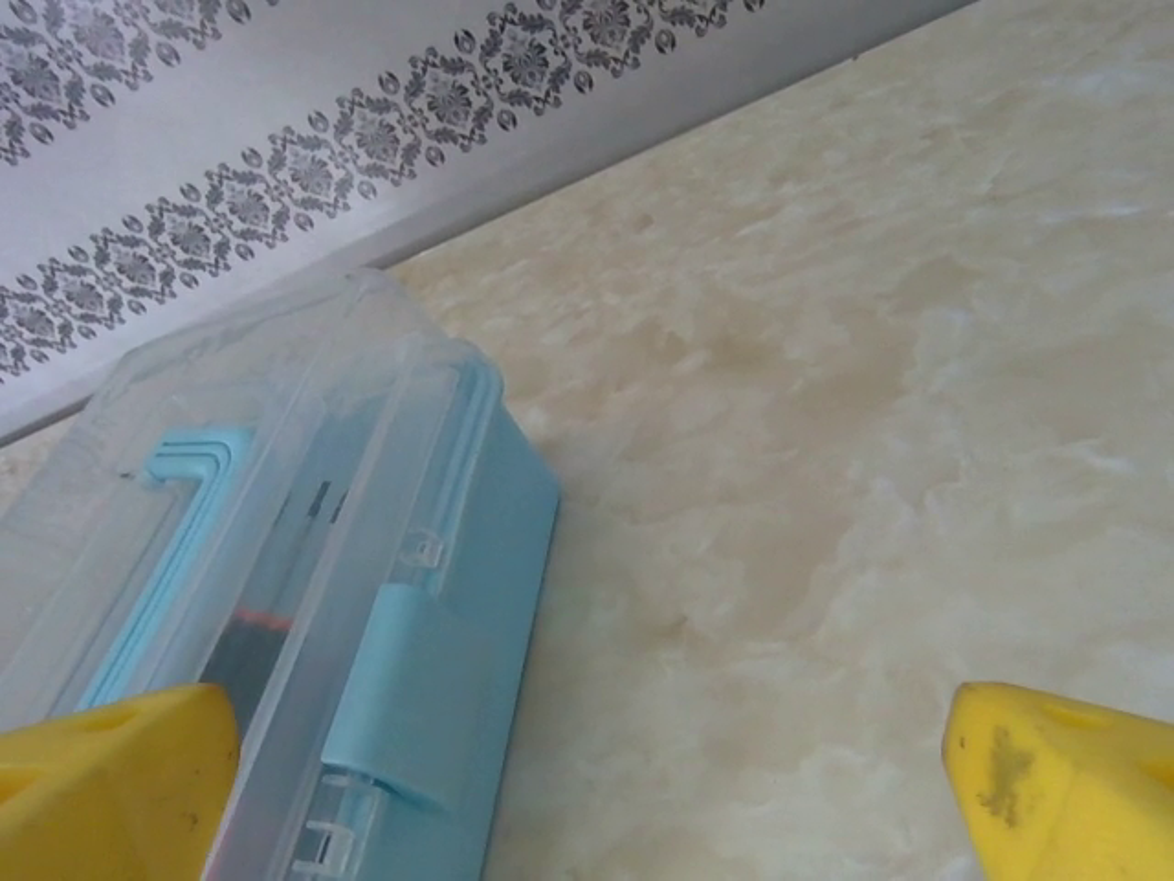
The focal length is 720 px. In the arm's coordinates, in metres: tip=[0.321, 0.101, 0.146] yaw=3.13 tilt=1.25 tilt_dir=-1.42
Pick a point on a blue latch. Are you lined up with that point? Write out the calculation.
Blue latch: pixel (413, 681)
Spot straight below the gripper: below the image
Error right in the image ≈ -0.080 m
Error up in the image ≈ 0.048 m
Image right, in the arm's axes = (cos(yaw), sin(yaw)) = (cos(3.13), sin(3.13)) = (-1.000, 0.012)
Image up, in the arm's axes = (-sin(yaw), cos(yaw)) = (-0.012, -1.000)
Move = error right × image right + error up × image up = -0.080 × (-1.000, 0.012) + 0.048 × (-0.012, -1.000) = (0.079, -0.049) m
Goal = tip + move = (0.321, 0.101) + (0.079, -0.049) = (0.400, 0.052) m
Length of the move = √(0.079² + (-0.049)²) = 0.093 m
Lined up (within 0.02 m)? 0.093 ≥ 0.02, so no
